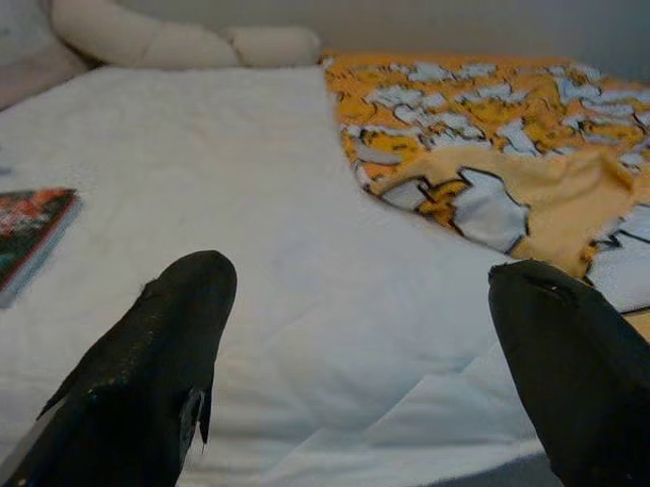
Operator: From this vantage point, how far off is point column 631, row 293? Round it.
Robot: 16 inches
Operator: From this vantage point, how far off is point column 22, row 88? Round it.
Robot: 38 inches
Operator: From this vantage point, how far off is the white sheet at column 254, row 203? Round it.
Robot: 23 inches
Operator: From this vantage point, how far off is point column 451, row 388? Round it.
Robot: 15 inches
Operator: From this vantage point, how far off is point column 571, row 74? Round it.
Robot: 46 inches
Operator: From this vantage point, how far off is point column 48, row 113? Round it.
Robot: 35 inches
